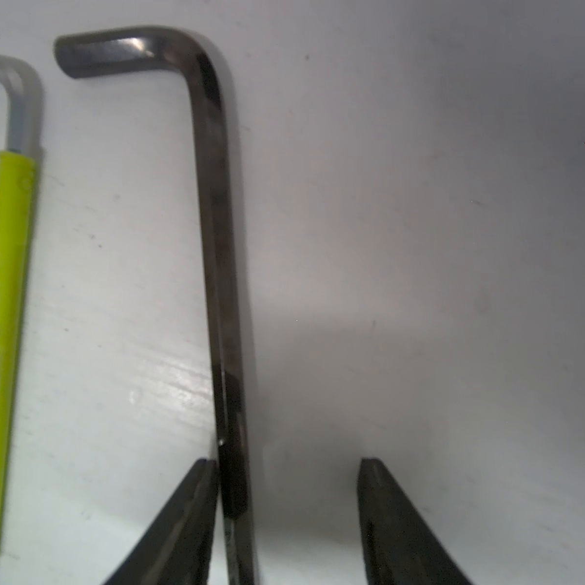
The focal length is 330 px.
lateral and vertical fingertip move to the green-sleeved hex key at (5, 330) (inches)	left 3, up 1
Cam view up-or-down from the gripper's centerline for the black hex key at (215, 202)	up
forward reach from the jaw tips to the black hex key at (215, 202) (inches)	1
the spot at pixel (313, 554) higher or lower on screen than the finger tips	lower
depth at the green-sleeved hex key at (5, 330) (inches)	4
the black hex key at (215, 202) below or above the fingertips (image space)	above
